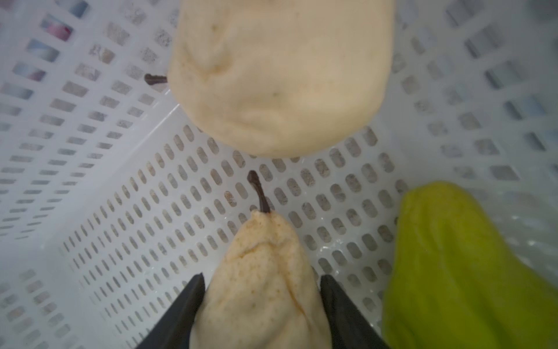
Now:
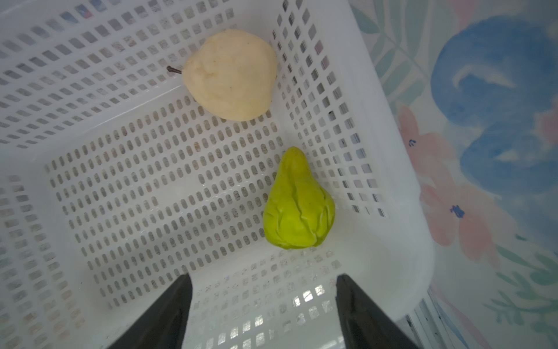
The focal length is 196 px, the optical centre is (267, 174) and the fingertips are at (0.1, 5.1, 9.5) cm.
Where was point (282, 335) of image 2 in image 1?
out of view
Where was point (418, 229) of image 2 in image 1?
out of view
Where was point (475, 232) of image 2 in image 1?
out of view
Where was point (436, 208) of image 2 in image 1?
out of view
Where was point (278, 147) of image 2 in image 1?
[384, 175]
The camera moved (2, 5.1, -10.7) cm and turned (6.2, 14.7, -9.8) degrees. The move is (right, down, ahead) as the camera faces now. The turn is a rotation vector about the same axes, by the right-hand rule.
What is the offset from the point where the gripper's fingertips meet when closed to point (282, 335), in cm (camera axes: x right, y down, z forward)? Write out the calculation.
Same point in image 1: out of view, so can't triangulate
Depth ≈ 14.0 cm
Right of the camera ≈ 1.1 cm
Down from the camera ≈ 10.8 cm
Offset = (right, down, depth) − fingertips = (1.1, 10.8, 14.0) − (0.1, 5.1, 9.5) = (1.0, 5.7, 4.5) cm
Would closing now pinch that exact spot? no
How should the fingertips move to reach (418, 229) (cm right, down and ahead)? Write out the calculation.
Same point in image 1: out of view, so can't triangulate
Depth ≈ 12.7 cm
Right of the camera ≈ 9.9 cm
Down from the camera ≈ 3.3 cm
Offset = (right, down, depth) − fingertips = (9.9, 3.3, 12.7) − (0.1, 5.1, 9.5) = (9.8, -1.8, 3.2) cm
Would closing now pinch that exact spot? no
